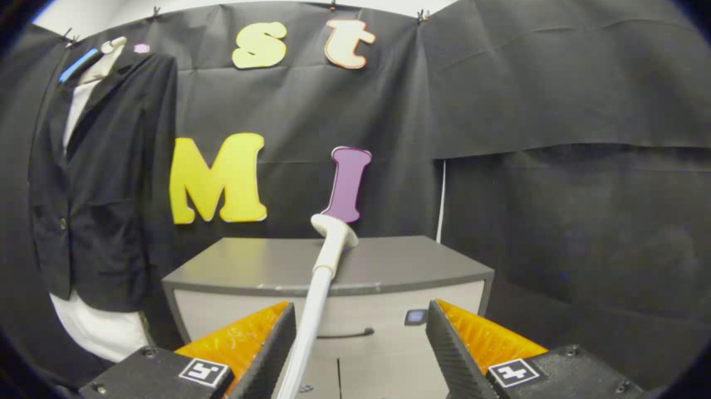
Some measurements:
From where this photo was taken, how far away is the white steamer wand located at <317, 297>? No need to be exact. The white steamer wand located at <317, 297> sits about 31 cm away.
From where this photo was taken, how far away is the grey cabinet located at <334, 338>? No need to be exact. The grey cabinet located at <334, 338> sits about 34 cm away.
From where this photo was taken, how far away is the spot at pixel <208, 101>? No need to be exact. The spot at pixel <208, 101> sits about 73 cm away.
